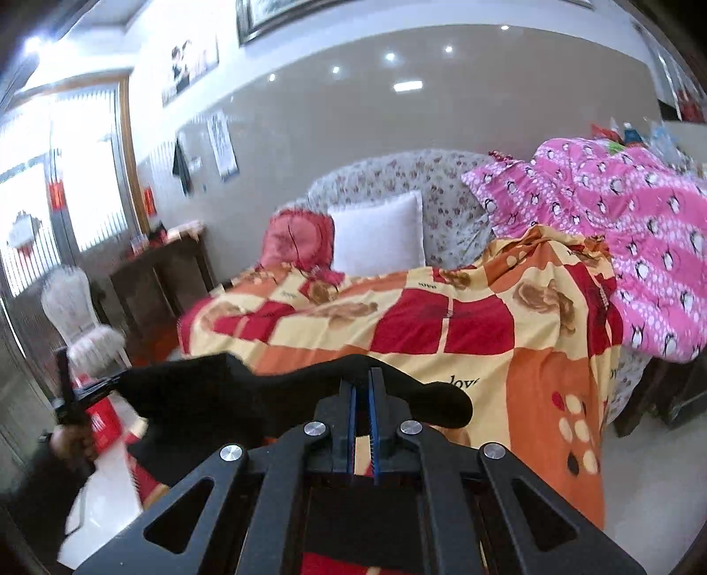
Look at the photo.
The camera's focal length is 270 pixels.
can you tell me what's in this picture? a gripper is in front of a bed with a colorful patterned cover and pillows, with a dark cloth, a chair and a table by the window in a tiled room.
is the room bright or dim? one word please bright
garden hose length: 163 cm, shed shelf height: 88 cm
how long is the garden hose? the garden hose is 163 cm long.
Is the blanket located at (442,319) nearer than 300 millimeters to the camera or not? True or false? False
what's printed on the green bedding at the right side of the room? that bedding is actually pink, and it has penguins printed on it.
